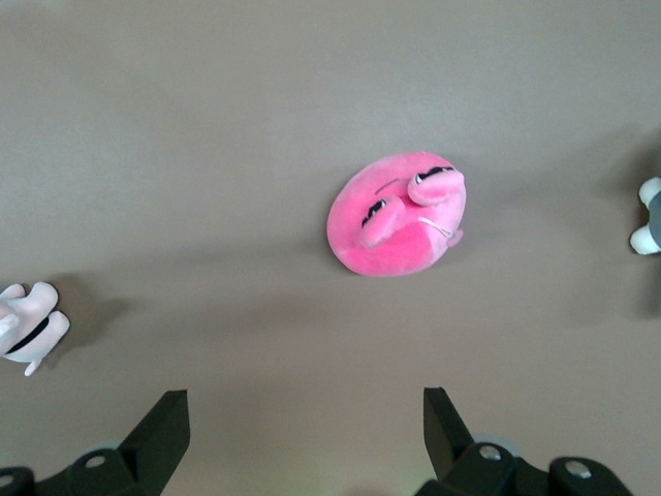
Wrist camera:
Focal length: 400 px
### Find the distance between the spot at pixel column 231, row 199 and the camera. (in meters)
roughly 0.60 m

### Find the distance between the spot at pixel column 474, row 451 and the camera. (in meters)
roughly 0.11 m

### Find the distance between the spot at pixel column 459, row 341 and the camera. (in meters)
roughly 0.63 m

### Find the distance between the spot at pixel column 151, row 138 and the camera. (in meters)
roughly 0.59 m

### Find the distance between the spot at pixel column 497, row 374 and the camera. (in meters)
roughly 0.64 m

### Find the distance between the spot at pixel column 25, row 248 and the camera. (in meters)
roughly 0.62 m

